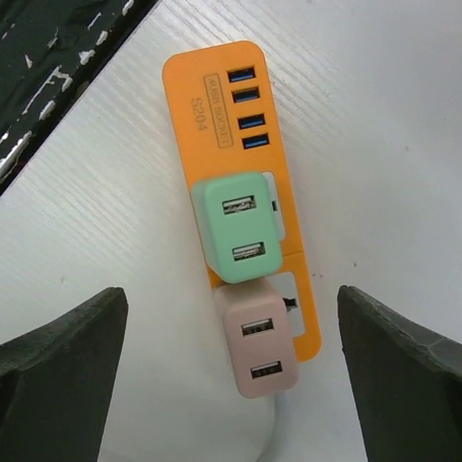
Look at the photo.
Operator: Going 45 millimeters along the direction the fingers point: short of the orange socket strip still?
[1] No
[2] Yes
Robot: 2
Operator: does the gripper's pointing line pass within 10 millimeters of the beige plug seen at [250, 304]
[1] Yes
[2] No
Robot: 2
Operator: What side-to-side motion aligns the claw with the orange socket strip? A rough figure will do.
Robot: Left 8 millimeters
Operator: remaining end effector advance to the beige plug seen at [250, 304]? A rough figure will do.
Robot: 8 millimeters
